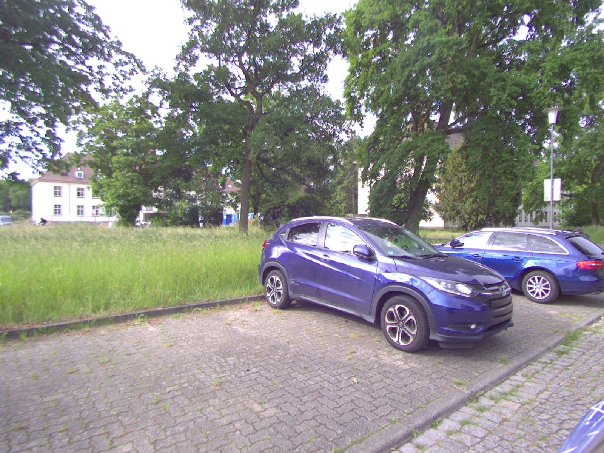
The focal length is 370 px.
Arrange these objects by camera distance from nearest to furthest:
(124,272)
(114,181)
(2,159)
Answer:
(124,272)
(2,159)
(114,181)

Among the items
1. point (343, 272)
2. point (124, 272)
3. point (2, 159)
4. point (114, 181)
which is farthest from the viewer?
point (114, 181)

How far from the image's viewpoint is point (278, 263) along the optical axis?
6522 mm

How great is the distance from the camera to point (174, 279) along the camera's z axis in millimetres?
6921

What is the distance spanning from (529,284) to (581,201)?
54.7m

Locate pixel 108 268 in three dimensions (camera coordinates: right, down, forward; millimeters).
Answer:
(-3356, 709, 6518)

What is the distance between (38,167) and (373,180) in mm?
25091

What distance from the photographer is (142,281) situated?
675 centimetres

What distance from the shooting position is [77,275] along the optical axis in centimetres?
638

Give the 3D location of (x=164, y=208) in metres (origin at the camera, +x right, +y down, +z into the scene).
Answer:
(-16.09, -1.98, 43.68)

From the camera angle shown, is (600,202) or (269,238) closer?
(269,238)

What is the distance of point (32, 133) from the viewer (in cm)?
2327

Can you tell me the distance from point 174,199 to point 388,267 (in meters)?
44.2

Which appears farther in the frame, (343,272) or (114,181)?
(114,181)

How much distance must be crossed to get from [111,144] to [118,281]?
43.3m

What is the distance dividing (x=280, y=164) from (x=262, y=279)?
66.1ft

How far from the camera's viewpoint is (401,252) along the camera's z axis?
524 cm

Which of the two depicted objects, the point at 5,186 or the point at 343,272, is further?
the point at 5,186

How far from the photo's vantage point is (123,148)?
4462 centimetres

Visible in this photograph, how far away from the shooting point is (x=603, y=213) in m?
46.0

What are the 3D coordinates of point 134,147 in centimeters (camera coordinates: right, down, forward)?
(-1977, -901, 4412)

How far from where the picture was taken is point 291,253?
20.6 feet

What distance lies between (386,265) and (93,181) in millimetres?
48903
